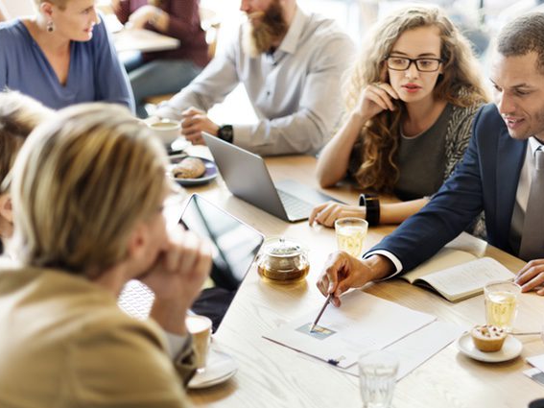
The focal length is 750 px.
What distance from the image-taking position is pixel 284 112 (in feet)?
10.3

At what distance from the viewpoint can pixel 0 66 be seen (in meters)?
2.78

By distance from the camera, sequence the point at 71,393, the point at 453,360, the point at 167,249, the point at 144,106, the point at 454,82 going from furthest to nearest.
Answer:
1. the point at 144,106
2. the point at 454,82
3. the point at 453,360
4. the point at 167,249
5. the point at 71,393

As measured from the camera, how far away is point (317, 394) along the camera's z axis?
1.35 m

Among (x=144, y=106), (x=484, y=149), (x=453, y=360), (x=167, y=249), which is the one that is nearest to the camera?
(x=167, y=249)

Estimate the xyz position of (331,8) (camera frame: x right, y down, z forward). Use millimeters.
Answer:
(514, -1691, 6464)

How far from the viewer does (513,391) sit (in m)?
1.34

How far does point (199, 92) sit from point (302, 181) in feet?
3.02

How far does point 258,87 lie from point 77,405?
2499 mm

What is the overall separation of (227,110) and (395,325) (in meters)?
4.15

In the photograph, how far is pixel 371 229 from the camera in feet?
7.15

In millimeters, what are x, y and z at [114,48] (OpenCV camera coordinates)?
(-641, -634, 3094)

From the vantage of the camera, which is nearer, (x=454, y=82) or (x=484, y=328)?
(x=484, y=328)

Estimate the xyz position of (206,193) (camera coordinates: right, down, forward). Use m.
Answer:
(-0.21, -0.03, 2.43)

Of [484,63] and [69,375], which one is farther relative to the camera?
[484,63]

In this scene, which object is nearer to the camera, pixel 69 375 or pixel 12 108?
pixel 69 375

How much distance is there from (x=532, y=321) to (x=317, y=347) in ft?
1.57

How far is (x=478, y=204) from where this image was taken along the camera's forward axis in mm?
2148

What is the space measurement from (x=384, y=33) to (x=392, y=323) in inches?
48.1

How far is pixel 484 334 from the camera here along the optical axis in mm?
1447

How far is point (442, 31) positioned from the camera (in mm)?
2474

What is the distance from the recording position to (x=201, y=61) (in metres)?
4.39

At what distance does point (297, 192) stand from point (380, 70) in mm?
510
